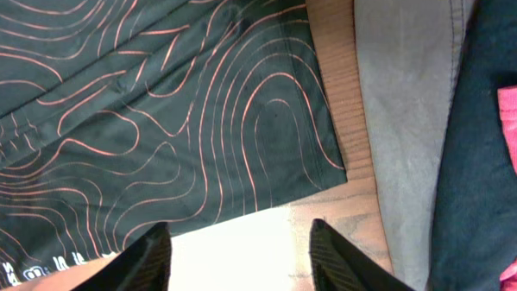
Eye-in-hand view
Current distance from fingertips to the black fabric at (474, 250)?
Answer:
17.1 centimetres.
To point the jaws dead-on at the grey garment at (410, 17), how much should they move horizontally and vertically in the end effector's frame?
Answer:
11.2 centimetres right; 6.9 centimetres up.
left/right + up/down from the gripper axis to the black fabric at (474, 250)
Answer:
14.7 centimetres right; 6.3 centimetres down.
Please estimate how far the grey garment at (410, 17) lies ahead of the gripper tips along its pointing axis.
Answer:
12.7 centimetres.
